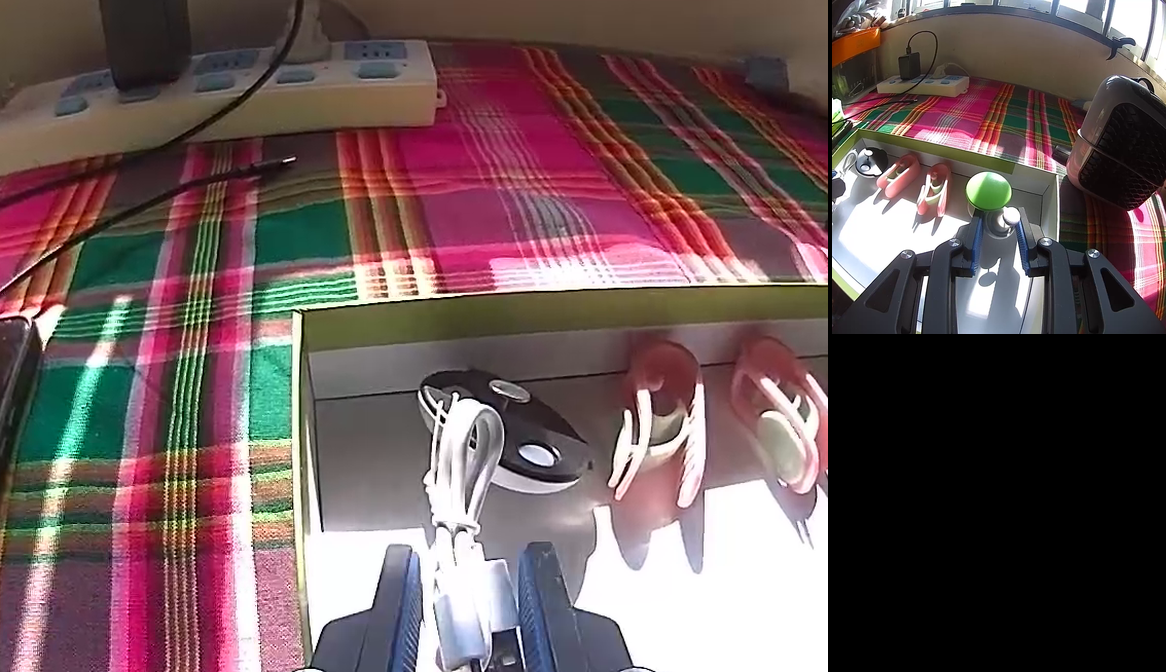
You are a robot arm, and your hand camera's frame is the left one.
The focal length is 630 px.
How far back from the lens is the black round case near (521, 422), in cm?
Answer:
About 15.3 centimetres
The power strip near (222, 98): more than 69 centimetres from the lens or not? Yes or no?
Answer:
No
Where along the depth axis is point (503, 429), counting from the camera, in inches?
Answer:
About 5.5 inches
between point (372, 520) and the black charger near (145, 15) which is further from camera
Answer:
The black charger near (145, 15)
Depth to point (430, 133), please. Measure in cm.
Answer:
About 30.8 centimetres
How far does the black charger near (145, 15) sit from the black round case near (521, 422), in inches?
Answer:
About 11.0 inches
